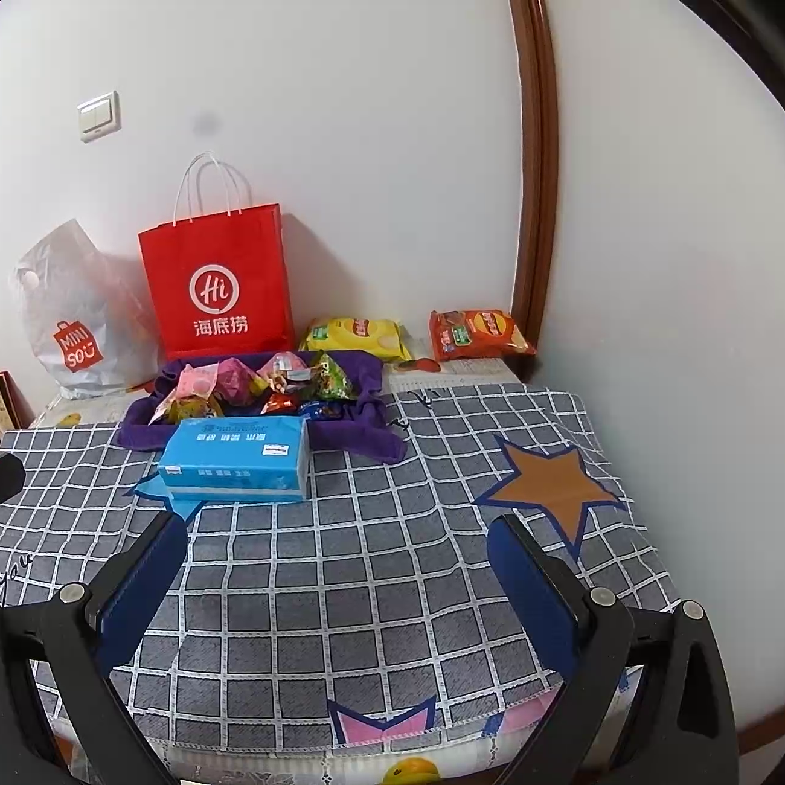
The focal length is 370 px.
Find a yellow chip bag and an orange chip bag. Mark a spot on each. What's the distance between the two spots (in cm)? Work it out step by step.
Yellow chip bag: at (358, 336), depth ≈ 63.8 cm
Orange chip bag: at (479, 333), depth ≈ 64.4 cm
Offset across the image ≈ 22.5 cm
Depth offset = 64.4 - 63.8 = 0.6 cm
Straight-line distance = √(offset across the image² + depth offset²) = √(22.5² + 0.6²) = 22.5 cm
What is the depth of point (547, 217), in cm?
54.8
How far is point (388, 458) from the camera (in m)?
0.432
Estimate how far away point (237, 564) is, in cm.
32.3
